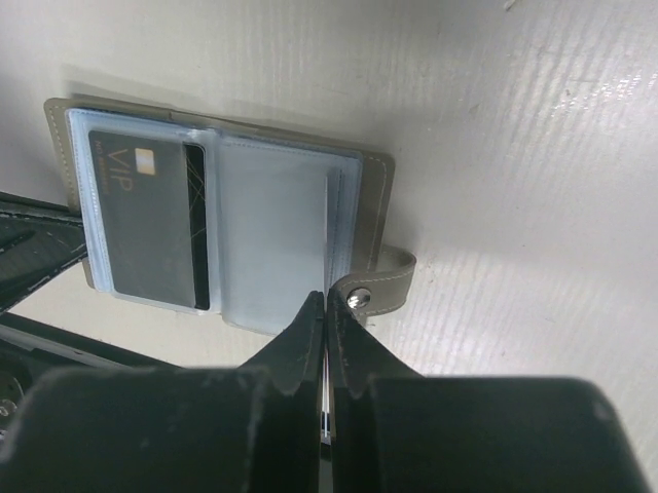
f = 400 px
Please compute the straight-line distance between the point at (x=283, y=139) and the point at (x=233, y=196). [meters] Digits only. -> 0.036
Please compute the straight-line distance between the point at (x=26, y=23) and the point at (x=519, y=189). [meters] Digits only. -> 0.223
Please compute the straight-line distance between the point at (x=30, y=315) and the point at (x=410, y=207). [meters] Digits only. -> 0.274
